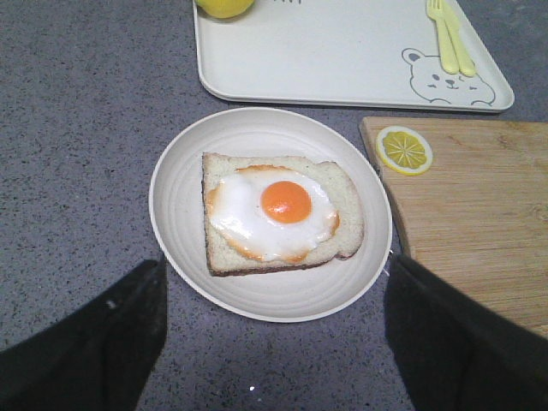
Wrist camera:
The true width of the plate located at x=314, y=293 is 195 millimetres.
